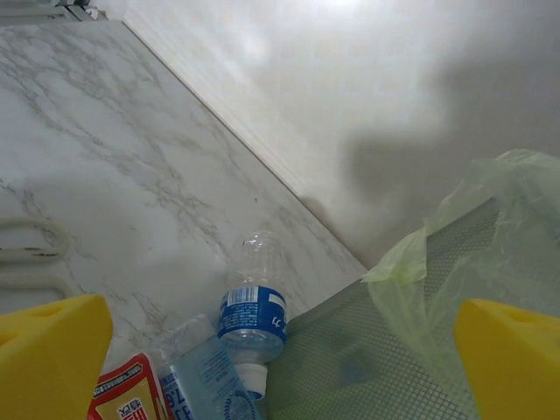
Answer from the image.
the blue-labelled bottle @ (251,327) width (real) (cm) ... 6
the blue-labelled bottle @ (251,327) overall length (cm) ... 15
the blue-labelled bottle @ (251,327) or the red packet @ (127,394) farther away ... blue-labelled bottle
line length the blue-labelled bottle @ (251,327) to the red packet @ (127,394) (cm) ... 12
